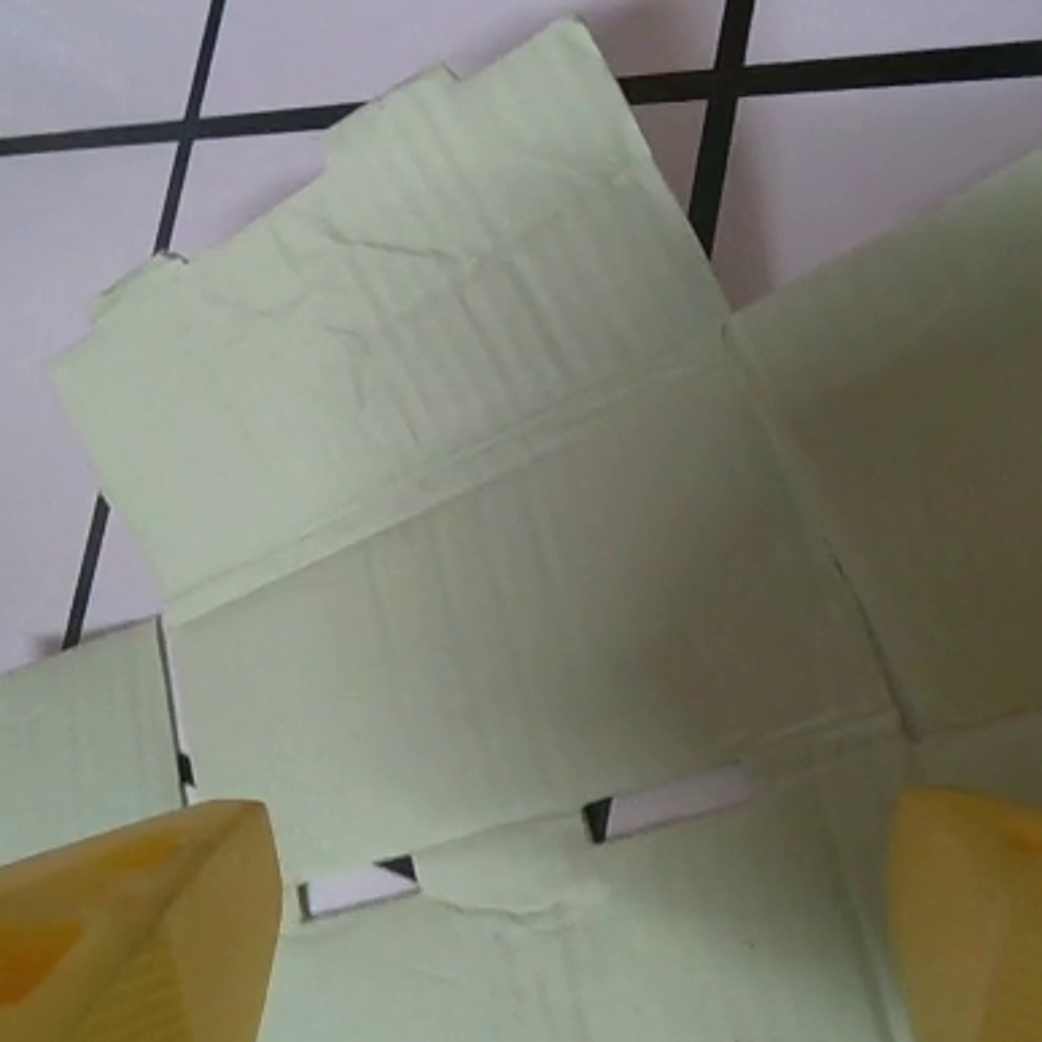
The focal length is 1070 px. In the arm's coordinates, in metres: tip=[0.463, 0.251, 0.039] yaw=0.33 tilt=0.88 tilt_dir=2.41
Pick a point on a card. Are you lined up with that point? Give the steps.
Card: pixel (504, 531)
Spot straight below the gripper: (696, 832)
Error right in the picture ≈ -0.023 m
Error up in the picture ≈ 0.035 m
Picture right, in the arm's axes = (cos(yaw), sin(yaw)) = (cos(0.33), sin(0.33)) = (0.946, 0.324)
Picture up, in the arm's axes = (-sin(yaw), cos(yaw)) = (-0.324, 0.946)
Move = error right * picture right + error up * picture up = -0.023 * (0.946, 0.324) + 0.035 * (-0.324, 0.946) = (-0.033, 0.026) m
Target = tip + move = (0.463, 0.251) + (-0.033, 0.026) = (0.430, 0.277) m
Length of the move = sqrt((-0.033)^2 + 0.026^2) = 0.042 m
Lined up (within 0.02 m)? 0.042 >= 0.02, so no
